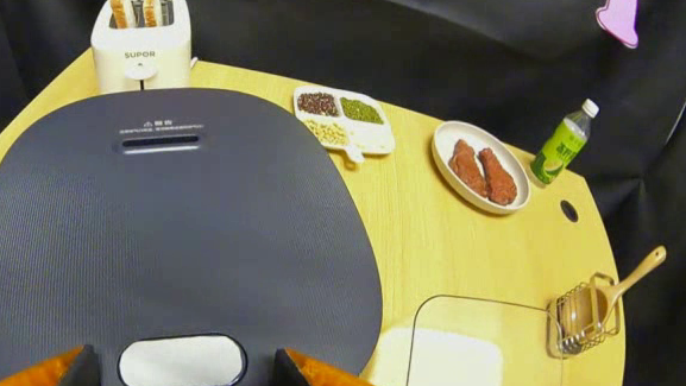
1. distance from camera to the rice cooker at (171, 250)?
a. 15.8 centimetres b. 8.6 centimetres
a.
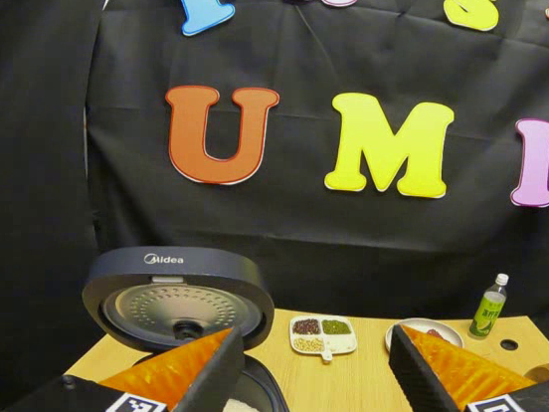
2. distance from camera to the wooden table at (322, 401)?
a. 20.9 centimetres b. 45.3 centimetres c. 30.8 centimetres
b.
